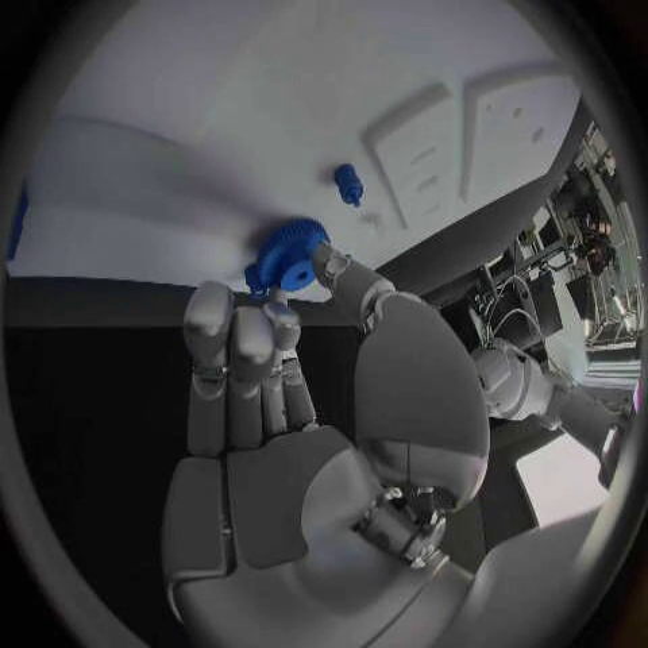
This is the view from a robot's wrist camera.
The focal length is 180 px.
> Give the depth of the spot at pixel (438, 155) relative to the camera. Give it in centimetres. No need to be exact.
8 cm
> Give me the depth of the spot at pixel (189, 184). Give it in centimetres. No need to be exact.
7 cm
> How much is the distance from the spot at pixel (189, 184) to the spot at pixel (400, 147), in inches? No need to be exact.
4 in
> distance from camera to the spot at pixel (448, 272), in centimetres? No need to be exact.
42 cm
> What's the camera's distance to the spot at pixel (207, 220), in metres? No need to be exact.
0.09 m
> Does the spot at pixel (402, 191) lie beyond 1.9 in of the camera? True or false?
true
